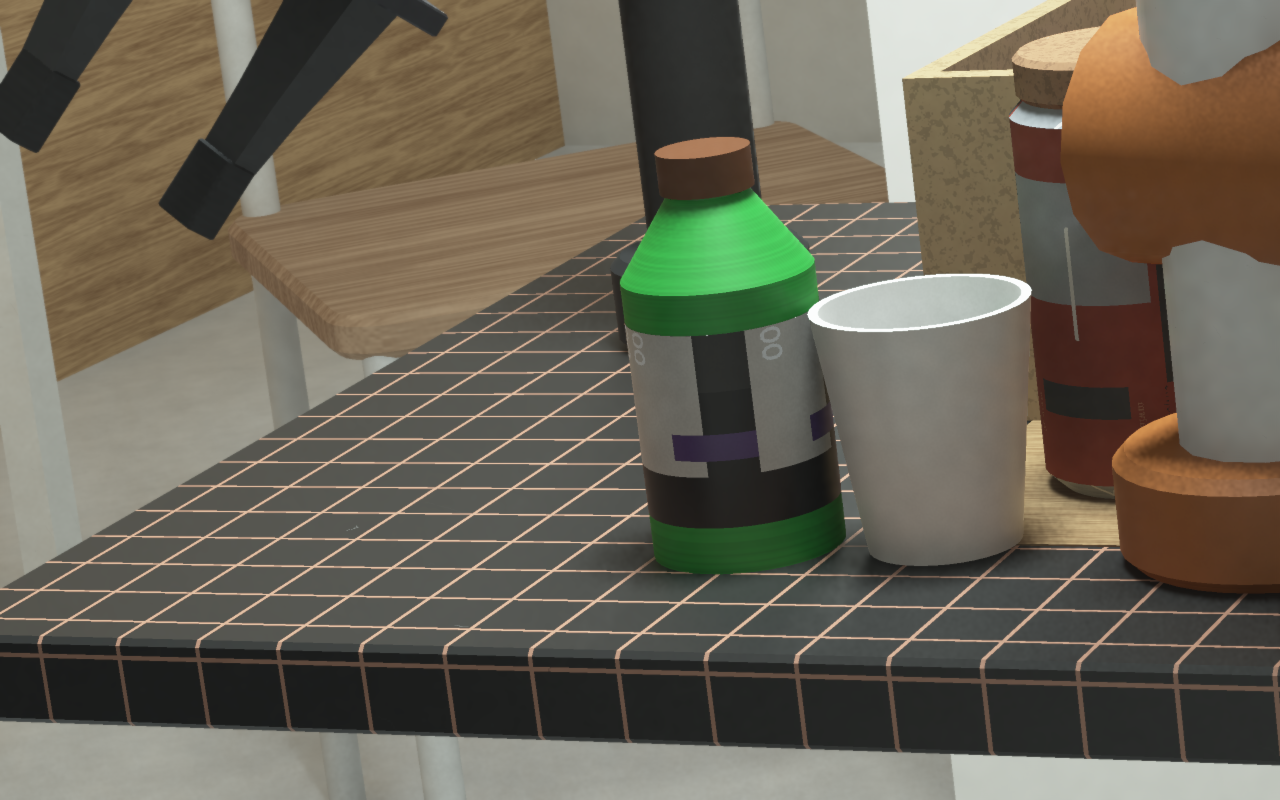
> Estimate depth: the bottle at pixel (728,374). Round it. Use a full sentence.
Seen from the camera, the bottle at pixel (728,374) lies at a depth of 5 ft.
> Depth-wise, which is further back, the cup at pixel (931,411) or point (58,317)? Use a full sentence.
Of the cup at pixel (931,411) and point (58,317), the more distant from the viewpoint is point (58,317).
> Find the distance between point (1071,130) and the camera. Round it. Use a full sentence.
Looking through the camera, point (1071,130) is about 4 ft away.
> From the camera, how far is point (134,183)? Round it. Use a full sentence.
From the viewpoint of this photo, point (134,183) is 17 ft away.
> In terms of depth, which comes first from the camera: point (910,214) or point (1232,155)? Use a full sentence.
Of point (910,214) and point (1232,155), the shallower in depth is point (1232,155).
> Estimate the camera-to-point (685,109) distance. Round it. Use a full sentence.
From the viewpoint of this photo, point (685,109) is 6 ft away.
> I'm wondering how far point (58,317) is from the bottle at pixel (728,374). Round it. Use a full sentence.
Measured in 3D, the distance from the bottle at pixel (728,374) to point (58,317) is 12 ft.
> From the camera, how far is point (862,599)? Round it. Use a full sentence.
From the lens, point (862,599) is about 5 ft away.
